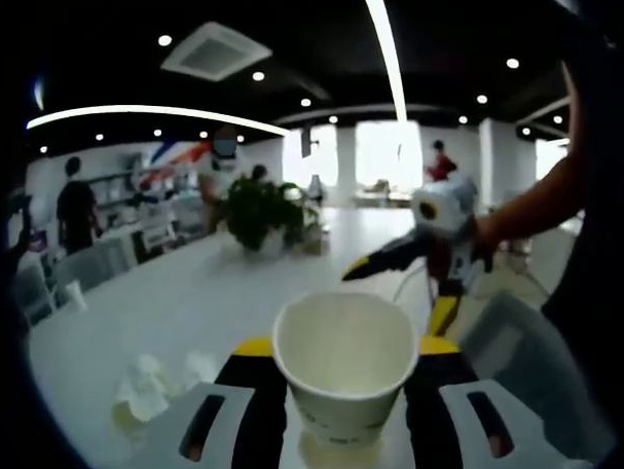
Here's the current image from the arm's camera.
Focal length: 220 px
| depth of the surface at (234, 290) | 22.9 in |
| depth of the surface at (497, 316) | 7.6 in |
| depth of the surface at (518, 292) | 54.0 in |
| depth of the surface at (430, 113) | 162.5 in |
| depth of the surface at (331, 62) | 100.7 in |
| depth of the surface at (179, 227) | 100.7 in |
